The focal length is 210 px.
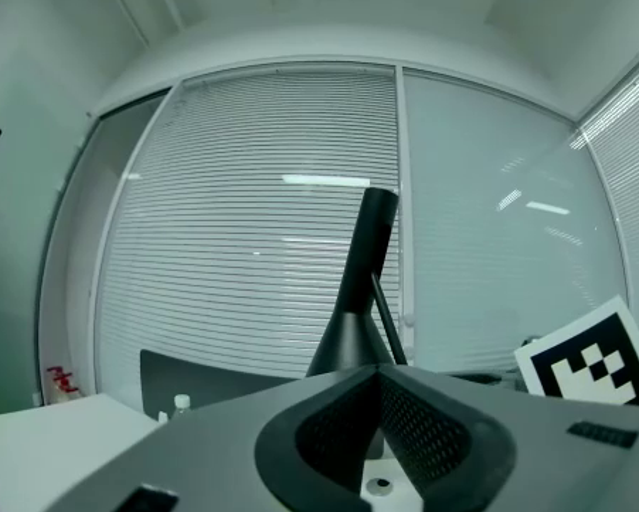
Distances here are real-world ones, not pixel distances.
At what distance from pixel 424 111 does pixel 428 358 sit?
0.990 m

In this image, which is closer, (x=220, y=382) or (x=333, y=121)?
(x=220, y=382)

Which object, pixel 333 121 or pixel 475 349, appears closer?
pixel 475 349

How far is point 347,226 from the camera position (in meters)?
0.679

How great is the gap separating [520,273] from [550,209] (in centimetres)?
37.6

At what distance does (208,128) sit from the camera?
2.867ft

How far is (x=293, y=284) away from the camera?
65.4 centimetres

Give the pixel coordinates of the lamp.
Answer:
(359, 312)

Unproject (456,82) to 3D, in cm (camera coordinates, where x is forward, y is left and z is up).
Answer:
(78.2, -65.4, 92.5)

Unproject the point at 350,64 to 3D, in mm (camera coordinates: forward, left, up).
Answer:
(876, -104, 973)

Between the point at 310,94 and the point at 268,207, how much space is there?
23.29 inches

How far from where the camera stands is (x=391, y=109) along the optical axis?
30.91 inches

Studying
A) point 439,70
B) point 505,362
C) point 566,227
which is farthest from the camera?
point 439,70

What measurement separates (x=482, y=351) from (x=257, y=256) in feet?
2.584

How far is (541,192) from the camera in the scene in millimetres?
589

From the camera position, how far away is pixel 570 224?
532mm

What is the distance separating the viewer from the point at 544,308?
494 millimetres

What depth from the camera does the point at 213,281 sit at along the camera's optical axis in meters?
0.689
